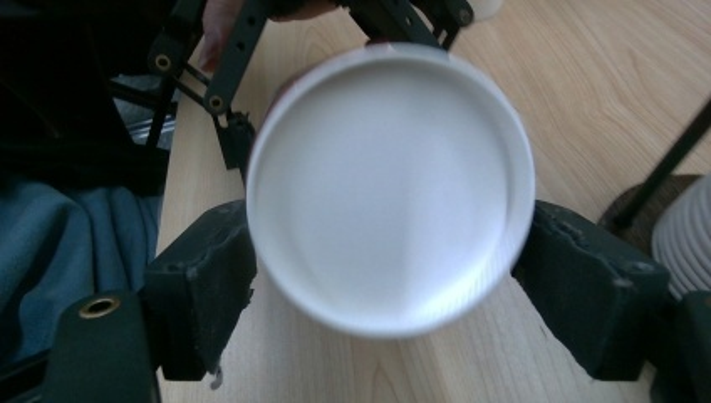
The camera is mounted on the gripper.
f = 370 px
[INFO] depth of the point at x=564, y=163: 0.220 meters
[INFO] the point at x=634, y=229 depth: 0.179 meters
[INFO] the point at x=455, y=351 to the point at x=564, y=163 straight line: 0.131 meters
